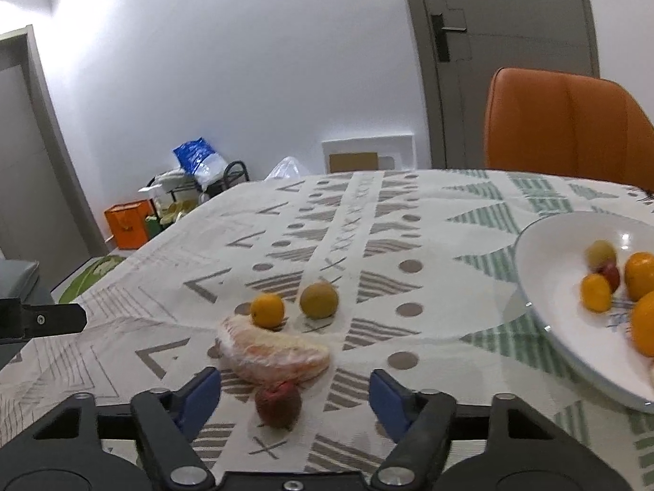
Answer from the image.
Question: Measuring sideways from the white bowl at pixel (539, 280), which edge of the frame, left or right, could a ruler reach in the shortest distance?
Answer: Right.

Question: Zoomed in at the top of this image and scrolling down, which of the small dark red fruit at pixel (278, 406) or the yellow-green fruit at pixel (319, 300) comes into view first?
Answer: The yellow-green fruit.

